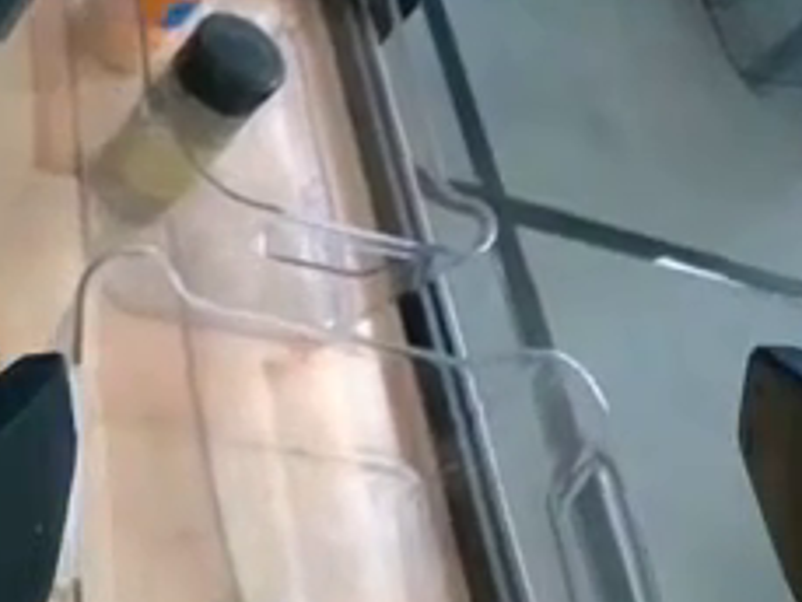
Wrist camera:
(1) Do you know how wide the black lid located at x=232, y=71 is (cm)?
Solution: 4.0 cm
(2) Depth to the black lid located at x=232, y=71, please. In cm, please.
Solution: 49.1 cm
